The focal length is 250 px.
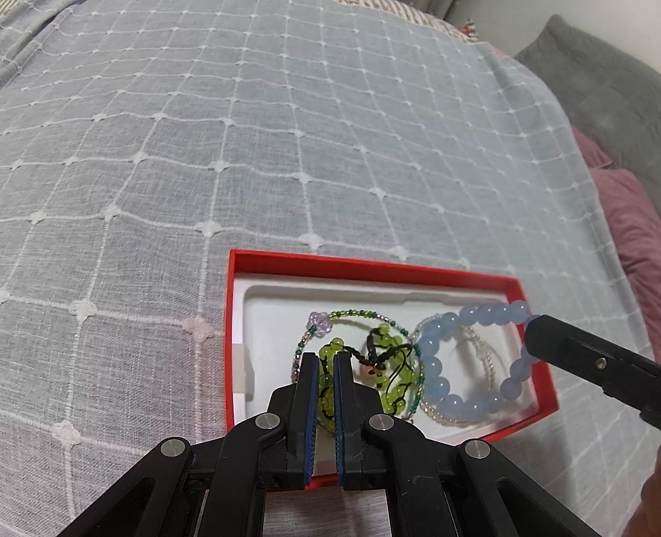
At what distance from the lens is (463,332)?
16.4 cm

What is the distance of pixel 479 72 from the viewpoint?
55.4 cm

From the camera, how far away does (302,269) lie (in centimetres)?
13.5

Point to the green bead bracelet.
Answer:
(396, 375)

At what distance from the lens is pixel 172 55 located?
342mm

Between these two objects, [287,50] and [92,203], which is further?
[287,50]

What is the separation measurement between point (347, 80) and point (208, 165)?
0.35 meters

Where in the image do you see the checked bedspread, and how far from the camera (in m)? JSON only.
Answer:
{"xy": [248, 145], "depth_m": 0.252}

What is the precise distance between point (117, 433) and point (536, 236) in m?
0.48

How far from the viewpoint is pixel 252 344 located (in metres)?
0.12

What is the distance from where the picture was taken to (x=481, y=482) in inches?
2.07

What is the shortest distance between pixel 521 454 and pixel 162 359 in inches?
9.79

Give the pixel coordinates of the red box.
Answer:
(538, 368)

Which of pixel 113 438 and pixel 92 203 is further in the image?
pixel 92 203

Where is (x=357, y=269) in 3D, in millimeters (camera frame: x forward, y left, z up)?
(142, -12, 3)

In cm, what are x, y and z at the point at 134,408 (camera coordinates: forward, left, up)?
(11.5, 9.6, -6.4)

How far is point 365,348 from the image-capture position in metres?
0.14

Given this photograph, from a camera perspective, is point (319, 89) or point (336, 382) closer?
point (336, 382)

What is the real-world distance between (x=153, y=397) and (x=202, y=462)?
0.08 meters

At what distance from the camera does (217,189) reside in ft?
0.69

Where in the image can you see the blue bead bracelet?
(438, 372)
